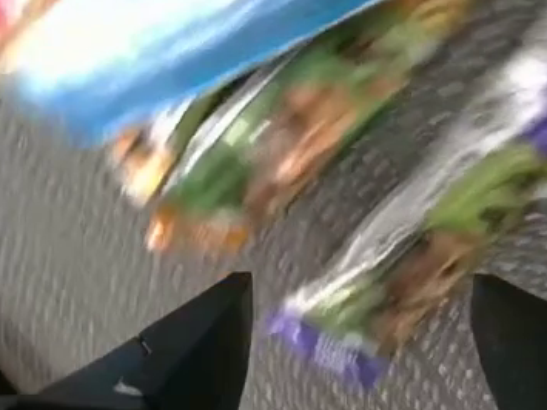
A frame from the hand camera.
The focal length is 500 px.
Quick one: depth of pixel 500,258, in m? 0.139m
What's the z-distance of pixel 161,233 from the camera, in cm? 13.8cm
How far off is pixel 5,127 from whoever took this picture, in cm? 17.6cm
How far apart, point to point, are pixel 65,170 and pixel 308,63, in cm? 9.9cm
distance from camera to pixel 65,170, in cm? 17.5cm
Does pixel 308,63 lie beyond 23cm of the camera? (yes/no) no
